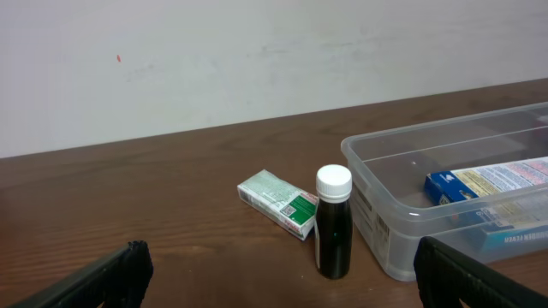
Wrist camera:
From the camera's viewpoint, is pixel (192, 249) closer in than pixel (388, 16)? Yes.
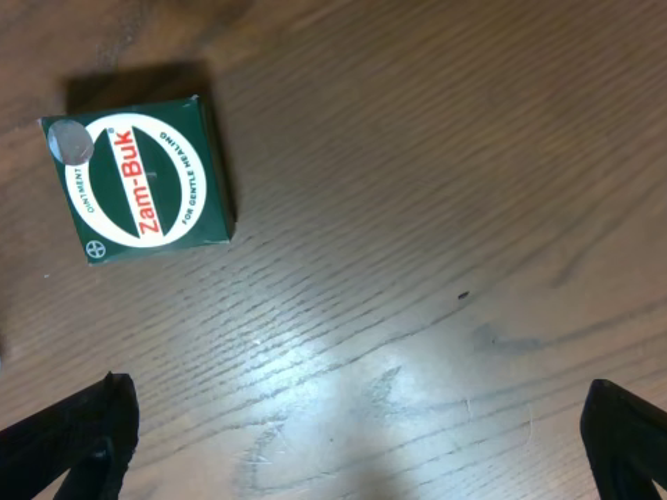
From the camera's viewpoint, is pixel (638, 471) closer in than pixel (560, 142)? Yes.
